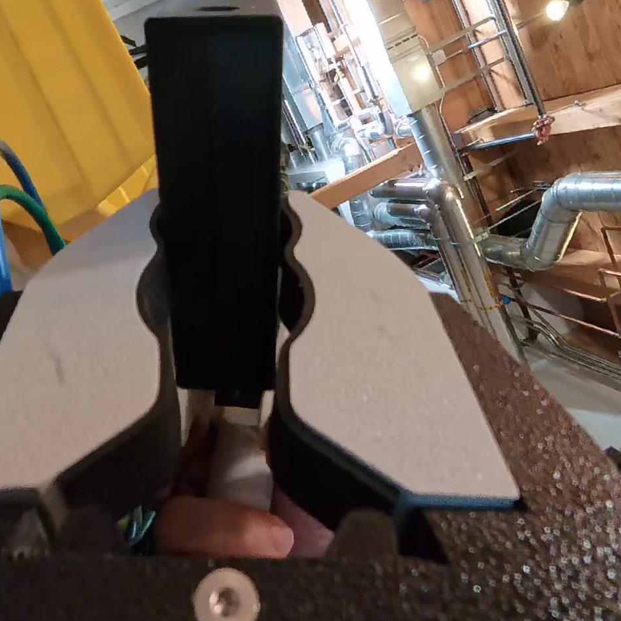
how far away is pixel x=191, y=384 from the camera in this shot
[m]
I'd say 0.126 metres.
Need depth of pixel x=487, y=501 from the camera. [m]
It's about 0.069 metres away.
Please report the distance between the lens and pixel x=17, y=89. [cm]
Roughly 25.3 centimetres.
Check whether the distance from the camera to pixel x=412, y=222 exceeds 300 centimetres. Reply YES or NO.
YES
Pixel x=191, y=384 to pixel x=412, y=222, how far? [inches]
About 185.6 inches apart.
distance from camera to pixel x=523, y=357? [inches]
It's 168.7 inches away.
